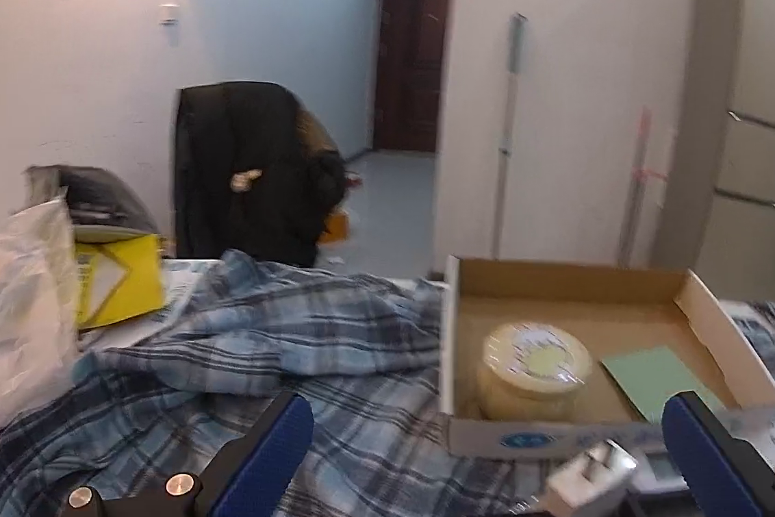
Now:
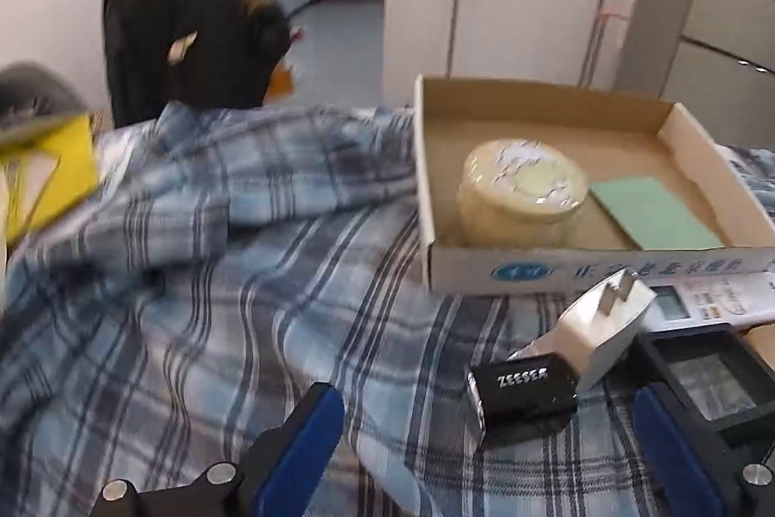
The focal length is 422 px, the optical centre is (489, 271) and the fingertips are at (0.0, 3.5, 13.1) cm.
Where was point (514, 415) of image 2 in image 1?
out of view
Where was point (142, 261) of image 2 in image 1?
[199, 386]
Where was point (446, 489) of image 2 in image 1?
out of view
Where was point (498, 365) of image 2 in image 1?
out of view
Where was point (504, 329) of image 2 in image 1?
[508, 488]
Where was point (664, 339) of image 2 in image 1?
[652, 499]
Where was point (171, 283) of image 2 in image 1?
[222, 409]
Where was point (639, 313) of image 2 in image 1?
[624, 478]
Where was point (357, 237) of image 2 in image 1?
[388, 399]
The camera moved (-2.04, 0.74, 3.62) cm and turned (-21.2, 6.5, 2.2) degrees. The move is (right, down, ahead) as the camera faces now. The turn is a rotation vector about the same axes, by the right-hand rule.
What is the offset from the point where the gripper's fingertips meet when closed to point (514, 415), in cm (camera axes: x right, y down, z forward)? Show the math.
Match in image 1: out of view, so can't triangulate
Depth by eye ≈ 15.4 cm
Right of the camera ≈ 0.9 cm
Down from the camera ≈ 5.5 cm
Offset = (right, down, depth) - fingertips = (0.9, 5.5, 15.4) - (0.0, 3.5, 13.1) = (0.9, 2.0, 2.3) cm
Would the fingertips close on that exact spot? no
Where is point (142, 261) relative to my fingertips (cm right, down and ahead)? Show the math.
Match in image 1: (199, 386)
Lens distortion: too large to triangulate
Depth by eye ≈ 16.6 cm
Right of the camera ≈ -18.3 cm
Down from the camera ≈ -0.5 cm
Offset = (right, down, depth) - fingertips = (-18.3, -0.5, 16.6) - (0.0, 3.5, 13.1) = (-18.3, -4.0, 3.5) cm
Would the fingertips close on that exact spot? no
